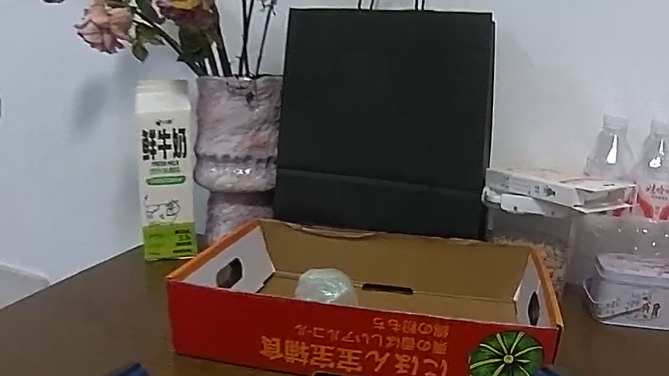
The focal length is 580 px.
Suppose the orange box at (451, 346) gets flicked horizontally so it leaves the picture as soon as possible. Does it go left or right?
right

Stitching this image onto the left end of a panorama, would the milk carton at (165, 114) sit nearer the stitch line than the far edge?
no

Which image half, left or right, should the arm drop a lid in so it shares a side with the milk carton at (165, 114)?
left

